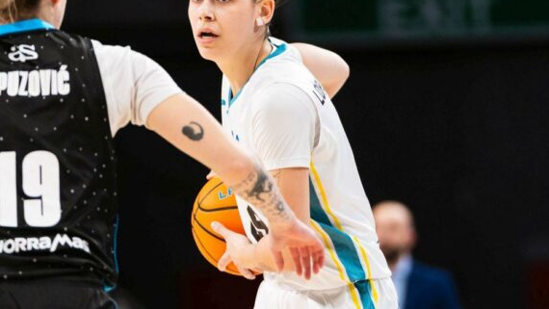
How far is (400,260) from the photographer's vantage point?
627 inches

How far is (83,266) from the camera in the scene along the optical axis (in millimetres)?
7335

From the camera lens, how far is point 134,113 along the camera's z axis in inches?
291

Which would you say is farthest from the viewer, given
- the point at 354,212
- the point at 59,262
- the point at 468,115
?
the point at 468,115

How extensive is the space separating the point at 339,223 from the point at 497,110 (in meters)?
19.6

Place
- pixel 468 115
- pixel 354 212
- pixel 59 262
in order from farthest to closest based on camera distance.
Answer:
1. pixel 468 115
2. pixel 354 212
3. pixel 59 262

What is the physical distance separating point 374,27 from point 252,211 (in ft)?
57.1

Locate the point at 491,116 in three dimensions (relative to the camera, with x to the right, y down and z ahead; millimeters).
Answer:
(2064, -357, 28194)

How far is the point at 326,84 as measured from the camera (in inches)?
378

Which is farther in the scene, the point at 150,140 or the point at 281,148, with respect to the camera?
the point at 150,140

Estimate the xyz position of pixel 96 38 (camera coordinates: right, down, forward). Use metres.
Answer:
(-1.57, -1.03, 26.17)

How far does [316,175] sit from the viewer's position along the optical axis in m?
8.59

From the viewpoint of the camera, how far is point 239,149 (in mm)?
7431

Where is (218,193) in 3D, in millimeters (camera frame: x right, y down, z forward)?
(-173, 121, 9111)

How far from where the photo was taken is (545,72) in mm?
27726

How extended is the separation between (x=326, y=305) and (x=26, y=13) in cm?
151

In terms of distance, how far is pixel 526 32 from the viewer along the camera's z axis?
26.0 meters

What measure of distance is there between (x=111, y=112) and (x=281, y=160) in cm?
99

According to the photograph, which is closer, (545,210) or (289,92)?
(289,92)

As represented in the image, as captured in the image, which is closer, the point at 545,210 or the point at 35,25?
the point at 35,25

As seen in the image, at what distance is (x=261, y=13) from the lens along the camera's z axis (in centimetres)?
894

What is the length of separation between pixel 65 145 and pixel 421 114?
2140 centimetres

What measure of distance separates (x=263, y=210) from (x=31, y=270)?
2.42ft
